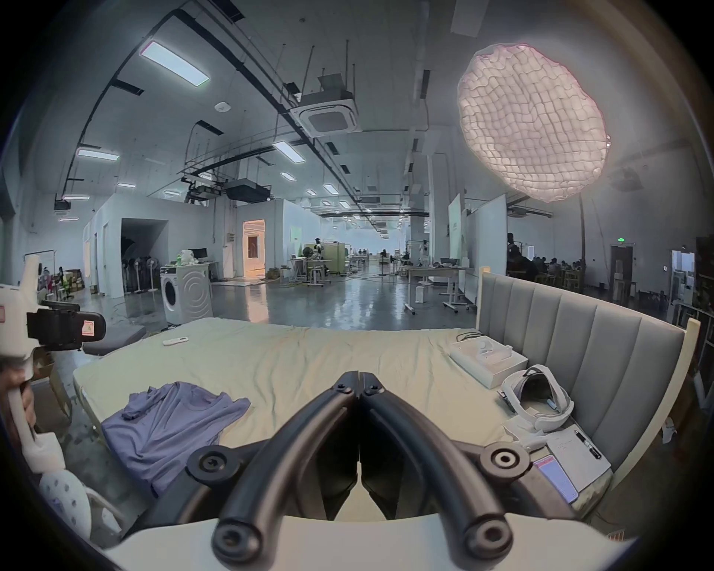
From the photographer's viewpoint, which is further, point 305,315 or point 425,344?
point 305,315

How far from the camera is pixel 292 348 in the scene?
958 millimetres

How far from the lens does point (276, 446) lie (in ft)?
0.168

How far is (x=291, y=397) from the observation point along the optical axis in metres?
0.587

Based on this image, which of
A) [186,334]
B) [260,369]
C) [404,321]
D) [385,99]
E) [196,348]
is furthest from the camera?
[385,99]

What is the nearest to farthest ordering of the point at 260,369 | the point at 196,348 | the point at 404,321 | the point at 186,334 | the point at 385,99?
the point at 260,369, the point at 196,348, the point at 186,334, the point at 404,321, the point at 385,99

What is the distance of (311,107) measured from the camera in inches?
95.93

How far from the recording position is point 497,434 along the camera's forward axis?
1.252ft

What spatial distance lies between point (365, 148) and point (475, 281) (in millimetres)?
6074

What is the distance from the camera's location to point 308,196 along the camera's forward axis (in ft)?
24.768

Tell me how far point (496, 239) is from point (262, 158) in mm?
7610

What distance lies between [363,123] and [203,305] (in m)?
6.401

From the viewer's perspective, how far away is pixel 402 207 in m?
7.427

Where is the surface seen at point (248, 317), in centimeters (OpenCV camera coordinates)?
(-171.8, 50.6, 307.0)

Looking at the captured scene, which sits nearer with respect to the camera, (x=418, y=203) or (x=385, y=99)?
(x=385, y=99)

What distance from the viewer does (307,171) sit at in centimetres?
701.9

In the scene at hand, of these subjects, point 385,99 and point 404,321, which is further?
point 385,99

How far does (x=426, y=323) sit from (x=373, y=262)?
4724mm

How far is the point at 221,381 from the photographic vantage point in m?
0.622

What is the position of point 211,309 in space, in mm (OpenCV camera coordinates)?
(-2164, 351, 2663)

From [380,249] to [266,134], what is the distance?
5.502 m

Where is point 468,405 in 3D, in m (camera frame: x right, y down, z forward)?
(0.337, 0.365, 0.522)

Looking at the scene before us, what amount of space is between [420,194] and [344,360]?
7.394m
